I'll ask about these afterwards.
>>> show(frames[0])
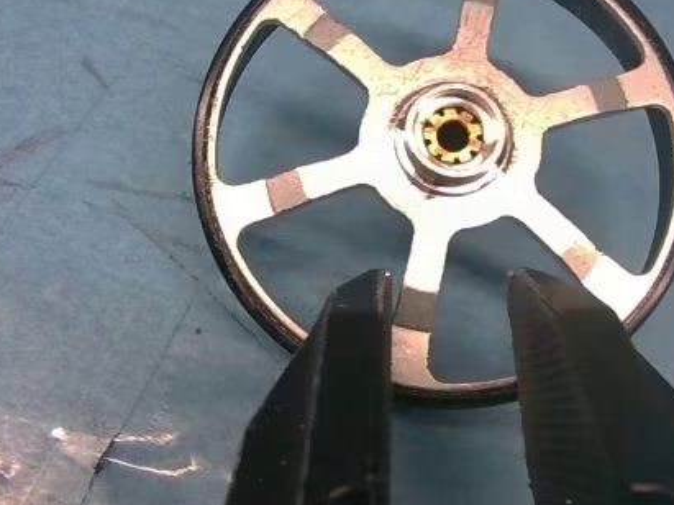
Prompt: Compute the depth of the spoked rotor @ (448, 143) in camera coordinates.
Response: 10.4 cm.

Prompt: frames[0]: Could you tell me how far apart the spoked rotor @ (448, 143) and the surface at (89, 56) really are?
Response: 9.5 cm.

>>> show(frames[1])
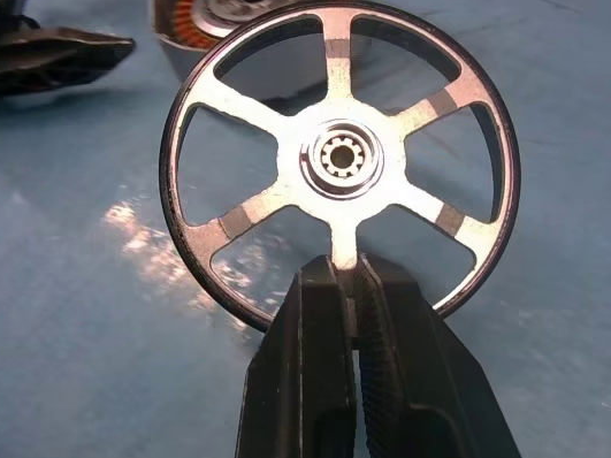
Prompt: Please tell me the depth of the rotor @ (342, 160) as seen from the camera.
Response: 9.7 cm.

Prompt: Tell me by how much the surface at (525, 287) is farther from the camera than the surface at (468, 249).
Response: 4.3 cm.

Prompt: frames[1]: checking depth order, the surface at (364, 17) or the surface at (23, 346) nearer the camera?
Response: The surface at (364, 17).

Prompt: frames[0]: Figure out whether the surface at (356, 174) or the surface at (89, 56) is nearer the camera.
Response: The surface at (356, 174).

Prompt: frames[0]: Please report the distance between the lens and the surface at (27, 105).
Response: 14.6 cm.

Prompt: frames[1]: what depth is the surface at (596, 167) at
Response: 15.7 cm.

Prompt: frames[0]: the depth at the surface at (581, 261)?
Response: 10.2 cm.

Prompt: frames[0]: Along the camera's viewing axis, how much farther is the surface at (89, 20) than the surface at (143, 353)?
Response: 3.5 cm.

